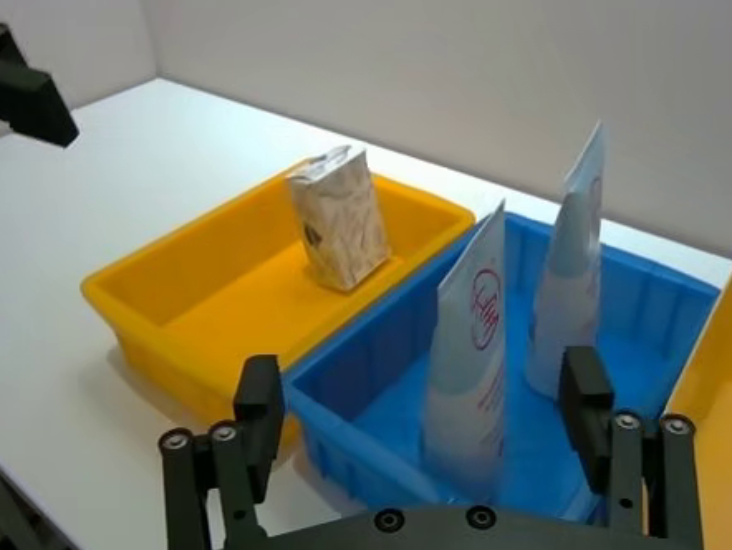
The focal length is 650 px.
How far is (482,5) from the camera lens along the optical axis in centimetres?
54.4

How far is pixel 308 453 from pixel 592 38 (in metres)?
0.367

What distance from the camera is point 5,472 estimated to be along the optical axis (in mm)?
418

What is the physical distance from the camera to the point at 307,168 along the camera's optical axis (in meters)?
0.492

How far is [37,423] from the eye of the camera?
17.69 inches

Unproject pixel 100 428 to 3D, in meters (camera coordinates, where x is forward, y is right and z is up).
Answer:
(0.442, -0.179, -0.103)

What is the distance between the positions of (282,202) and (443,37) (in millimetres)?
210

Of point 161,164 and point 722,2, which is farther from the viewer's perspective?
point 161,164

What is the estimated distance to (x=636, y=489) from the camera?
5.26 inches

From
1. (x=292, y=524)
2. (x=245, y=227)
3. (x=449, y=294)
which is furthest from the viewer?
(x=245, y=227)

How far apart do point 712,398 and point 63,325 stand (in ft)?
1.584

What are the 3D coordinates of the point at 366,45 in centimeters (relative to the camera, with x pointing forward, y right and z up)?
(66.1, 0.1, 23.0)

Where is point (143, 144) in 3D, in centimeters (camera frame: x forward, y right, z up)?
(78.3, -26.2, 15.3)

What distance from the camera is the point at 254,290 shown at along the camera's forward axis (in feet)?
1.786

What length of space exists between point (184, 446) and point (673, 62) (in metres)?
0.444

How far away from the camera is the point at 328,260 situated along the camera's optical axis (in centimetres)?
51.0

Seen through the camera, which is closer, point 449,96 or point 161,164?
point 449,96

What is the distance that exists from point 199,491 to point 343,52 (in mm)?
614

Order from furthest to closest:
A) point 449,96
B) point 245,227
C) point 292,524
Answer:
point 449,96
point 245,227
point 292,524

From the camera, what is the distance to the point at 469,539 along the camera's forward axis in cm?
11.1

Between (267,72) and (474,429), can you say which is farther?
(267,72)

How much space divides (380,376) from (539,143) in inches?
11.05

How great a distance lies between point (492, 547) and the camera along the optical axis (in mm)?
109
